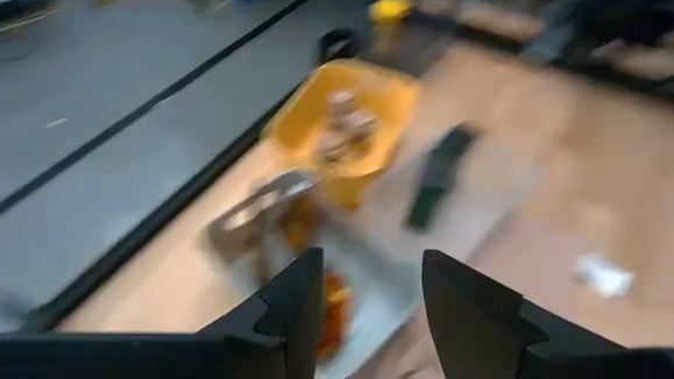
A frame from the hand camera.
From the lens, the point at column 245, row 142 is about 53.2 centimeters away.
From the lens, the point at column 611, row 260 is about 45.0 centimeters away.
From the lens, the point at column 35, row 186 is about 163.6 centimeters away.
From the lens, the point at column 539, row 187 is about 52.1 centimeters away.
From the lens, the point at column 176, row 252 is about 43.5 centimeters away.
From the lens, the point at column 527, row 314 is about 6.6 centimeters away.
